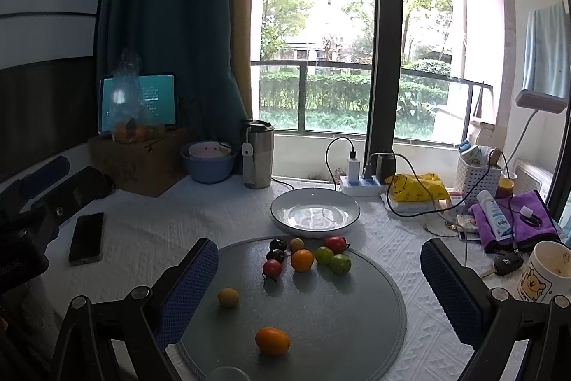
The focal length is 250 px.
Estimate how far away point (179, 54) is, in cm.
61.4
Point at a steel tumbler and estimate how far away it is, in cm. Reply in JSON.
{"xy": [257, 154], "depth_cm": 59.3}
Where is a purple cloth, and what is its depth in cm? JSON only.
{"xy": [516, 221], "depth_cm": 39.3}
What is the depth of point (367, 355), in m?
0.224
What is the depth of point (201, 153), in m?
0.661
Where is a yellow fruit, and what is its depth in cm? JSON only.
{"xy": [229, 297], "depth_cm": 27.5}
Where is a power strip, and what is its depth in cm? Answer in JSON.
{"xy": [361, 184], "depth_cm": 62.3}
